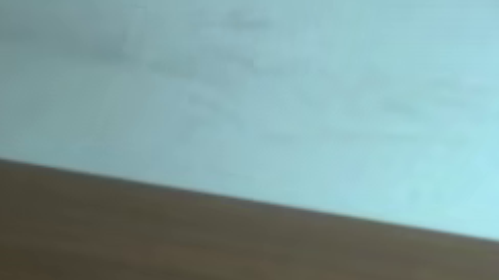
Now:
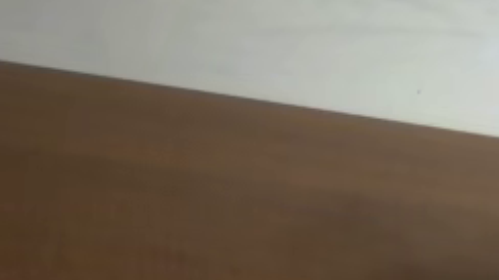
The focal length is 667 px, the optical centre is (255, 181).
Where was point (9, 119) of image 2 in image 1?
[18, 220]
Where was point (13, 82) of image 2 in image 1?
[24, 182]
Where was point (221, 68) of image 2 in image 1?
[224, 170]
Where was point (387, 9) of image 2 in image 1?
[382, 118]
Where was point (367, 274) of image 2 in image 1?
out of view
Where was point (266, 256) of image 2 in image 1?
out of view
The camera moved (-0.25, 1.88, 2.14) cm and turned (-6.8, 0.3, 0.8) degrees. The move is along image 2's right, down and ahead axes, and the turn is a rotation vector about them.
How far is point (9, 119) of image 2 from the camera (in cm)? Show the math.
In image 1: (18, 220)
Lens distortion: small
Without the rotation = (18, 220) rotated by (6.8, -0.3, -0.8) degrees = (14, 144)
Disparity in y = 144 - 119 = 25 px
Pixels from centre = 144 - 181 = -37 px
Depth = (focal length × move down - pixels from centre × move ahead) / disparity = (667 × 1.88 - (-37) × 2.14) / 25 = (1253.96 - (-79.18)) / 25 = 1333.14 / 25 = 53.3 cm
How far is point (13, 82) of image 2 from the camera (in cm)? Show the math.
In image 1: (24, 182)
Lens distortion: small
Without the rotation = (24, 182) rotated by (6.8, -0.3, -0.8) degrees = (18, 106)
Disparity in y = 106 - 82 = 24 px
Pixels from centre = 106 - 181 = -75 px
Depth = (focal length × move down - pixels from centre × move ahead) / disparity = (667 × 1.88 - (-75) × 2.14) / 24 = (1253.96 - (-160.5)) / 24 = 1414.46 / 24 = 58.9 cm
